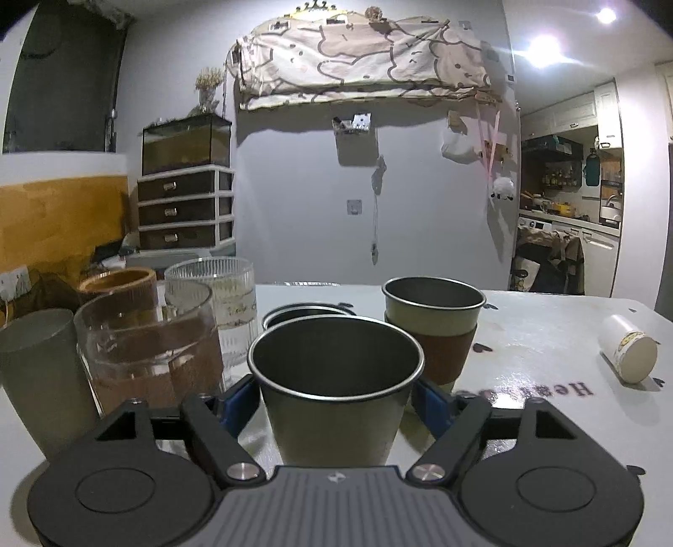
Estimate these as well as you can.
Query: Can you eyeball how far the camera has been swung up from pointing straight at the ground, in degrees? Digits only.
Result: 75
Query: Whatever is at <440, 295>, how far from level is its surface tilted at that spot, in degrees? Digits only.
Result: 63
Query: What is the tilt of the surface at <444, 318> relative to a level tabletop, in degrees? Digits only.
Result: 90
